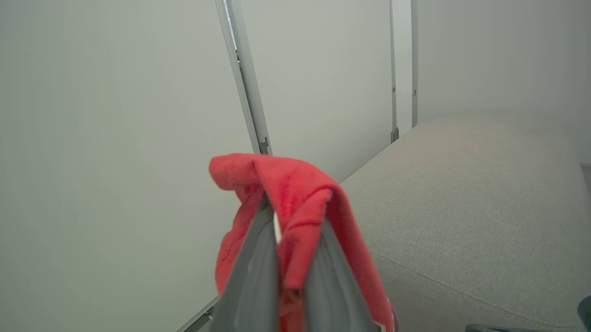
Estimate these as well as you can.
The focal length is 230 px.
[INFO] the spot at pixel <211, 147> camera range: 0.65 metres
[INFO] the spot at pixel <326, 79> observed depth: 0.97 metres
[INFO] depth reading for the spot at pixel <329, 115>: 1.03 metres
